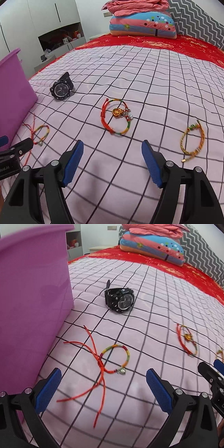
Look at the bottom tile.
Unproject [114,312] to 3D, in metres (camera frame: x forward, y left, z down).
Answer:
(0.225, -0.005, -0.050)

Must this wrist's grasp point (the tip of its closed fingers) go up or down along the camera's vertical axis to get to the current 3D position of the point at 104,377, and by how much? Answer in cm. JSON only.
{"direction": "down", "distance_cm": 2.1}

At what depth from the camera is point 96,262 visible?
471 mm

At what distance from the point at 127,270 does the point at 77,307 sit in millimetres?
308

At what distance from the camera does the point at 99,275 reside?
1.117 feet

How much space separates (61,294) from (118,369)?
15.9 centimetres

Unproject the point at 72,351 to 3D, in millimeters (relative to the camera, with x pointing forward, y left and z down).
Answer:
(163, 65, 26)

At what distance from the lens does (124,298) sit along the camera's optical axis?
213 millimetres

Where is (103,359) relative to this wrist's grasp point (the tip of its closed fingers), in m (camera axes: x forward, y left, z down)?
(0.033, 0.002, -0.003)

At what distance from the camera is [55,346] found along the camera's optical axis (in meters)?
0.17

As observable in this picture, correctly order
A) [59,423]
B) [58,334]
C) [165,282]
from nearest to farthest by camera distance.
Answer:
[59,423] → [58,334] → [165,282]

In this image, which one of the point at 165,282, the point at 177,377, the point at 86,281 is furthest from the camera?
the point at 165,282

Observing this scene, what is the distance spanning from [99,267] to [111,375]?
1.499 feet

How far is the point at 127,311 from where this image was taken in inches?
9.20

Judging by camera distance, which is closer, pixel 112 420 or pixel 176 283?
pixel 112 420

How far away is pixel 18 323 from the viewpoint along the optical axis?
0.267ft

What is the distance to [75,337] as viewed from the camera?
18.0 centimetres

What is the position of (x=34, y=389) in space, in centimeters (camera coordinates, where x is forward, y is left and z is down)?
(6.0, 6.2, 4.3)

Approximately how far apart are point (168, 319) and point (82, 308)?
202 mm

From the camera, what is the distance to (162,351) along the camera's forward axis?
0.584 ft

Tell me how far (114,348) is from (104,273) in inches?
12.78

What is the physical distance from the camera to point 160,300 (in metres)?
0.27

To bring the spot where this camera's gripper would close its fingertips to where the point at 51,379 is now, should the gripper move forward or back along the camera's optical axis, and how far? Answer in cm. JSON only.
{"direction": "back", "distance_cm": 5.1}

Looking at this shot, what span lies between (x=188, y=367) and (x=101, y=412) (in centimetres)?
17.5

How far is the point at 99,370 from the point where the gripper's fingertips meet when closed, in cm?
2.6

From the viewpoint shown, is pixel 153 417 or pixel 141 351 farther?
pixel 141 351

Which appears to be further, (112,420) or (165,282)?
(165,282)
